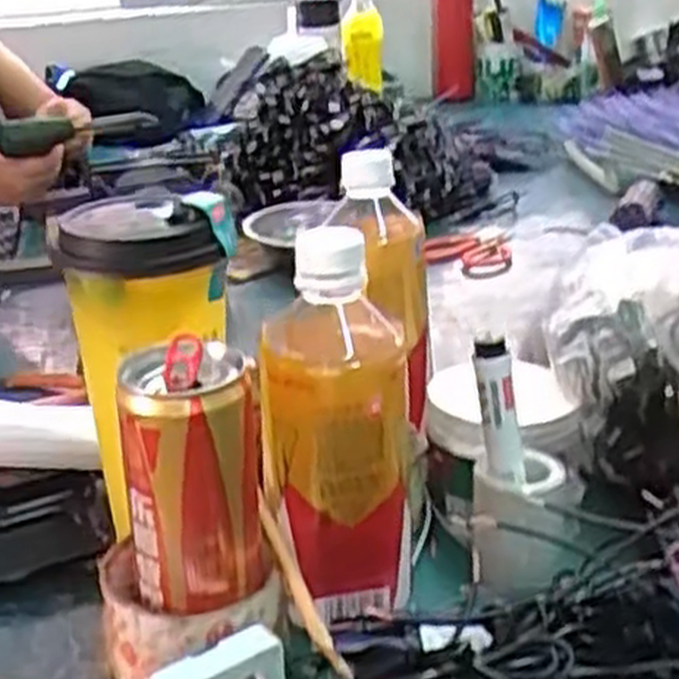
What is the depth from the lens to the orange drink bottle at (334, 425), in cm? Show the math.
Opposite edges: (323, 226), (344, 620)
Physical size across the view ≈ 18.3 cm
Apparent size = √((344 − 323)² + (620 − 226)²) = 395 px
Focal length ≈ 1040 px
Depth = focal length × physical size ÷ apparent size = 1040 × 18.3 ÷ 395 = 48.2 cm
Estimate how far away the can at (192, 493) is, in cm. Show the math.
Opposite edges: (179, 336), (207, 612)
Physical size across the view ≈ 12.0 cm
Apparent size = √((207 − 179)² + (612 − 336)²) = 277 px
Depth = focal length × physical size ÷ apparent size = 1040 × 12.0 ÷ 277 = 45.1 cm
